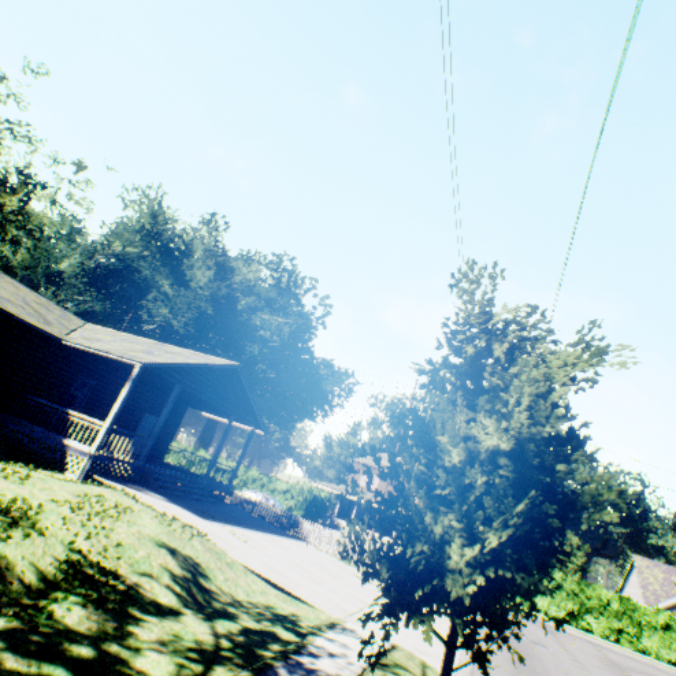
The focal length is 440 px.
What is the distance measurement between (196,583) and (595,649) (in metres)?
26.7

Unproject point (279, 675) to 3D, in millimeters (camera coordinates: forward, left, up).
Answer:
(7094, 905, -5362)

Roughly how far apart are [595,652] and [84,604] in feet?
92.1

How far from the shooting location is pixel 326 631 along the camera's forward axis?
33.5 ft

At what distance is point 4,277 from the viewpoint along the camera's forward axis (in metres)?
21.1

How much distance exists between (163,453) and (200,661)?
21.6 meters

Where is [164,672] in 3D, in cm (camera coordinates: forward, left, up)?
(620, 236, -460)

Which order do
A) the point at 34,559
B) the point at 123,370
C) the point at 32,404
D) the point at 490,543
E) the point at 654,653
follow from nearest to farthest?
the point at 490,543 < the point at 34,559 < the point at 32,404 < the point at 123,370 < the point at 654,653

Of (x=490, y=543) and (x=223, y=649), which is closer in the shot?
(x=490, y=543)

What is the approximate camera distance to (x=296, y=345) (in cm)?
7505

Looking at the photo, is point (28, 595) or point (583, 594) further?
point (583, 594)

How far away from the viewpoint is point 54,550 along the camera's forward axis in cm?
795

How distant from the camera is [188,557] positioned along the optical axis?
10703mm

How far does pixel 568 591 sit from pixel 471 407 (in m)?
37.1

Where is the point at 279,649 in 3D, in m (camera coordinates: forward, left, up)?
(8.46, 1.08, -5.91)

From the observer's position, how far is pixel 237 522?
64.4ft

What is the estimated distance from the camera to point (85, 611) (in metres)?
6.94

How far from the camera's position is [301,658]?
8.08 m

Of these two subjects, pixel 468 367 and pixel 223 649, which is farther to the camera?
pixel 223 649

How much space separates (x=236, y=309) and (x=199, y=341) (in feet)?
24.3

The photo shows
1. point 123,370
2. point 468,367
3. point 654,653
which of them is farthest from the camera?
point 654,653

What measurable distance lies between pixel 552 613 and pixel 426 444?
36669mm

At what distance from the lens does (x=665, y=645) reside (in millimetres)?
30590
